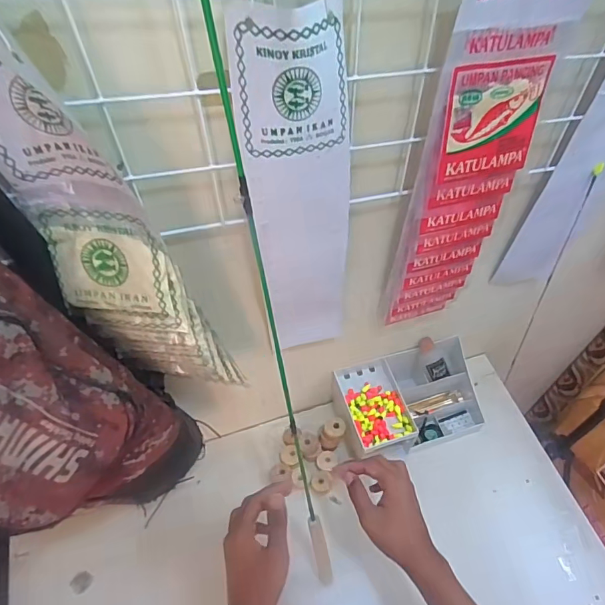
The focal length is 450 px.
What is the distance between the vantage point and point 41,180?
364 mm

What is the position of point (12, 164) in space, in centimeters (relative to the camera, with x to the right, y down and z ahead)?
(-19.2, -9.0, 35.0)

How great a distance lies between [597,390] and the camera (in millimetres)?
940

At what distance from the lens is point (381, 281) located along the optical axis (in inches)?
23.01

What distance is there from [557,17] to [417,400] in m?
0.60

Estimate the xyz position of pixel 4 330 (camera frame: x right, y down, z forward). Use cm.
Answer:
(-19.0, 2.1, 32.5)

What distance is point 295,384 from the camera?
2.363ft

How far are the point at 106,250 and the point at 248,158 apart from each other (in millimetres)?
133

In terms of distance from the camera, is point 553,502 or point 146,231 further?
point 553,502

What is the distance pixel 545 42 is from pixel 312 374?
516 mm

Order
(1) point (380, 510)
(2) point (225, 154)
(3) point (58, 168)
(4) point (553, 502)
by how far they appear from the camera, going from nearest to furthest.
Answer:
1. (3) point (58, 168)
2. (2) point (225, 154)
3. (1) point (380, 510)
4. (4) point (553, 502)

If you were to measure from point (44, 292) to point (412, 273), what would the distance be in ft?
1.20

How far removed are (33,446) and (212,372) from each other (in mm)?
169

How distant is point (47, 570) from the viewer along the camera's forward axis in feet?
2.07

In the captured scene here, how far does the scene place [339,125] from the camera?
37.6 centimetres

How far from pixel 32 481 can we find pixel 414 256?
16.52 inches

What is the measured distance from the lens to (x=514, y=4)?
34.9cm

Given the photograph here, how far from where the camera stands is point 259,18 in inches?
12.38

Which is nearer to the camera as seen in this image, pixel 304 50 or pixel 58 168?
pixel 304 50

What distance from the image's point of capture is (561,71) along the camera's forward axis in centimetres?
44.6

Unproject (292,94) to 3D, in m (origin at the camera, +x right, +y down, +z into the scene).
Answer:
(-0.004, -0.144, 0.342)

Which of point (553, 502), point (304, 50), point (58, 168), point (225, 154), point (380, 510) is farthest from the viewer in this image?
point (553, 502)

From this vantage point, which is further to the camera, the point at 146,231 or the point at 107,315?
the point at 107,315
